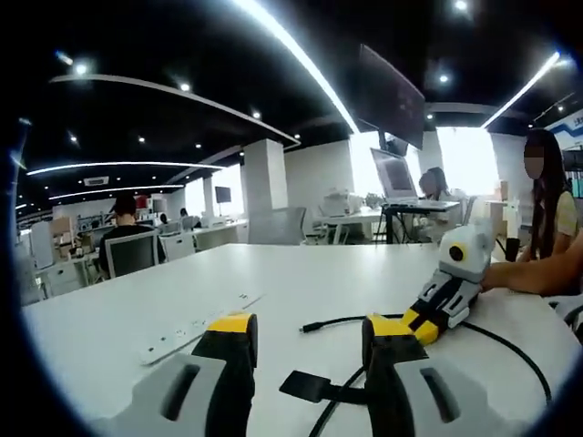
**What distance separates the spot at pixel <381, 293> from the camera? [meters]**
approx. 0.337 m

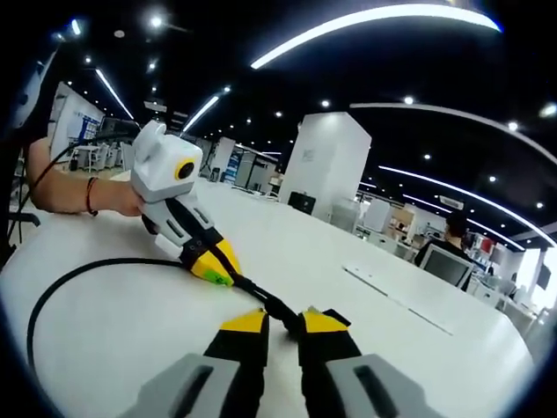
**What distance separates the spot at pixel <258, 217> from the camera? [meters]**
approx. 0.610 m

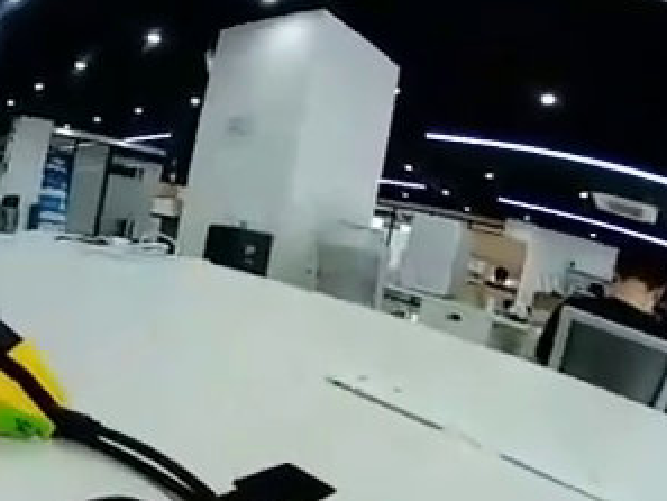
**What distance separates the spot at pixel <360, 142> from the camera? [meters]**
approx. 3.432 m

